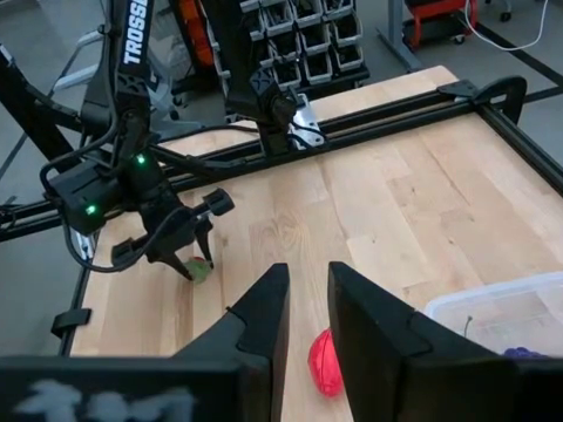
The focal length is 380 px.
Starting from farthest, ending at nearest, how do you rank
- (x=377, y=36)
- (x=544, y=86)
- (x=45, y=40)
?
(x=45, y=40)
(x=377, y=36)
(x=544, y=86)

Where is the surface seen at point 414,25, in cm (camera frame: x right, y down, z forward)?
(90.6, -126.6, 260.4)

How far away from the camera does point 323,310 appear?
0.491 metres

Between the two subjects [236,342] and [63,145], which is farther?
[63,145]

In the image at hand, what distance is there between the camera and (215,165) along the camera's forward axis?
702 mm

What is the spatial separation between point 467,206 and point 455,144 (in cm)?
14.7

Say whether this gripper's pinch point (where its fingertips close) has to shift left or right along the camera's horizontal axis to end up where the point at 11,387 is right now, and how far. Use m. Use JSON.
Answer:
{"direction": "left", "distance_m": 0.033}

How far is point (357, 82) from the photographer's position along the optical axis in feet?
7.817

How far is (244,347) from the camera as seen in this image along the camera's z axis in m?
0.060

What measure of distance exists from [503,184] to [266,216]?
36.2 cm

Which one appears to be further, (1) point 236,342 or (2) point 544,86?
(2) point 544,86

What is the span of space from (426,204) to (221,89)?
2435 millimetres

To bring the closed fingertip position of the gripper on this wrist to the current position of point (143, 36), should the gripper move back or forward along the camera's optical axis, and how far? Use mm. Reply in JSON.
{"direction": "forward", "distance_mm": 308}

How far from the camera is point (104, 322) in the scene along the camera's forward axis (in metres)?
0.546

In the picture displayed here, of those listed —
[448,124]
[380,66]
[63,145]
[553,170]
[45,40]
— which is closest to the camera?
[553,170]

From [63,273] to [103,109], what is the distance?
1780 millimetres

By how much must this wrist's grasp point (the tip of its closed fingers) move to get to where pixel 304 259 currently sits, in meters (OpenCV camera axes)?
(0.025, 0.051, 0.441)

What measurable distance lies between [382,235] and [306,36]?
1.926m

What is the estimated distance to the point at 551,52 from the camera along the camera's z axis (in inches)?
91.59

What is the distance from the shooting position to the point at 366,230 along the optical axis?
1.853ft

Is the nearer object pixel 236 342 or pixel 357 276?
pixel 236 342

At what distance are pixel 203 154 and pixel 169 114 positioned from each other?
1904 mm

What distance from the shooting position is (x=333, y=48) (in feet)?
7.305

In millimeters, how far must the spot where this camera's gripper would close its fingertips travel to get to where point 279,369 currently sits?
37

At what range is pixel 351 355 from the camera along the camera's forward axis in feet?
0.274

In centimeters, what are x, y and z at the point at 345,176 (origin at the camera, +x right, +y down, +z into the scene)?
(10.9, -5.9, 65.4)

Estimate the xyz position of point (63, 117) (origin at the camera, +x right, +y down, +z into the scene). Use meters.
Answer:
(-0.341, -0.146, 0.581)
